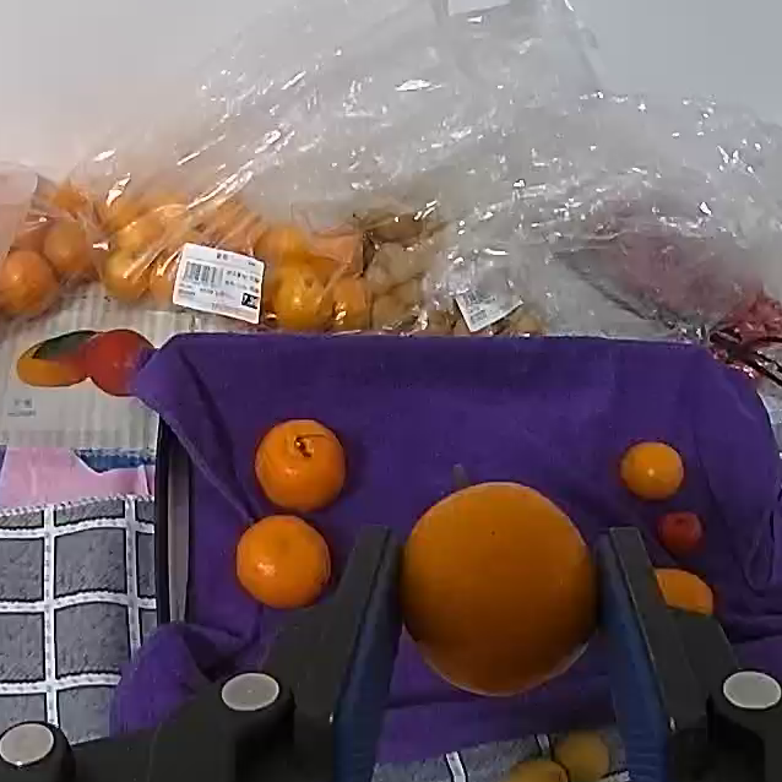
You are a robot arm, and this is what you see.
Does the purple towel at x=541, y=411 lie farther from the camera than the smooth round orange mandarin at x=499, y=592, or closer to it?
[A] closer
[B] farther
B
Is the gripper opening of 4.7 cm too narrow to fit around the smooth round orange mandarin?
[A] No
[B] Yes
A
I need the image direction: is the small red tomato at x=683, y=532 up or down from the purple towel at x=541, y=411 in this shot?
[A] up
[B] down
B
